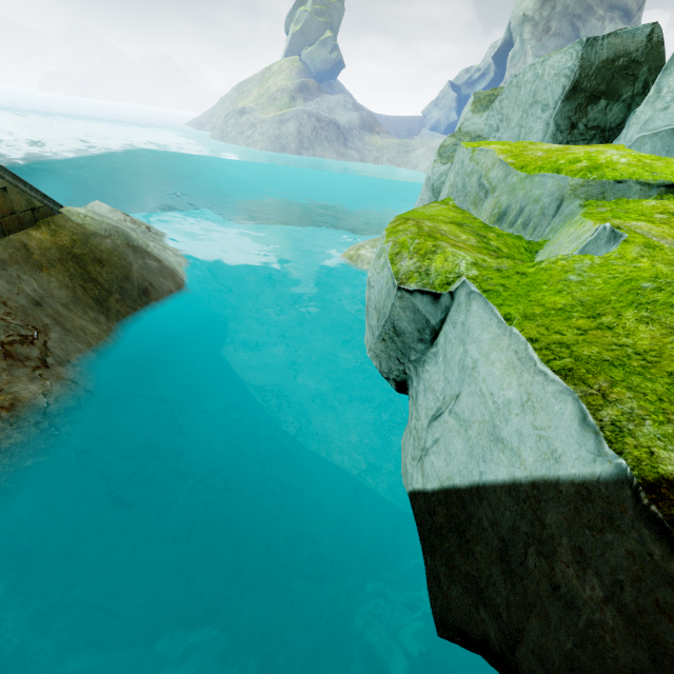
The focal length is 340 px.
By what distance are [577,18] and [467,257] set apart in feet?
191

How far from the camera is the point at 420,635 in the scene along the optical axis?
10.1ft

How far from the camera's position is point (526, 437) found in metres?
1.59

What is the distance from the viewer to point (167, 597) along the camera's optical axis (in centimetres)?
299

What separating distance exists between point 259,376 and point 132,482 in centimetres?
247

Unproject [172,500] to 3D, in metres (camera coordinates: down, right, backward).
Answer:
(1.78, -1.79, -3.67)

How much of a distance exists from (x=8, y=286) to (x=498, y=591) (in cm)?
624

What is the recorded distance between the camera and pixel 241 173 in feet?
115

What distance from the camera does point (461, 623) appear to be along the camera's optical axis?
2102mm

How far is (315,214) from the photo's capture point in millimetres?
32469

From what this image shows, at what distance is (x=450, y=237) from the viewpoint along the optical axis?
122 inches

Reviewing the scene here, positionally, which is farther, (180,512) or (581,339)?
(180,512)

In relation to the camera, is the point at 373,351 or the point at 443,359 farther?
the point at 373,351

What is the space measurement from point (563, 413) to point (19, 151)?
3057 inches

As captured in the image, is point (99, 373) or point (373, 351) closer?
point (373, 351)

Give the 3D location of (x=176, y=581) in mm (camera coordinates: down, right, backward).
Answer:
(2253, -1478, -3102)

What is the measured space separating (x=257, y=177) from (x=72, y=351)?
35.2 m

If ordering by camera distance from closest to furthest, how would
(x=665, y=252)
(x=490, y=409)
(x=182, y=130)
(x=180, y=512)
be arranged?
(x=490, y=409), (x=665, y=252), (x=180, y=512), (x=182, y=130)

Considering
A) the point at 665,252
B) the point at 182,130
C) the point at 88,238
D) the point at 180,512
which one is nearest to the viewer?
the point at 665,252

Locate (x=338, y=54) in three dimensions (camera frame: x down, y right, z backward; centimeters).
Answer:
(-4720, 26, -5625)

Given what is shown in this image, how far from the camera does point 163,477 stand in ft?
12.6

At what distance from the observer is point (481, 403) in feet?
6.47

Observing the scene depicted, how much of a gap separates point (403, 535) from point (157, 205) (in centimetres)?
3926
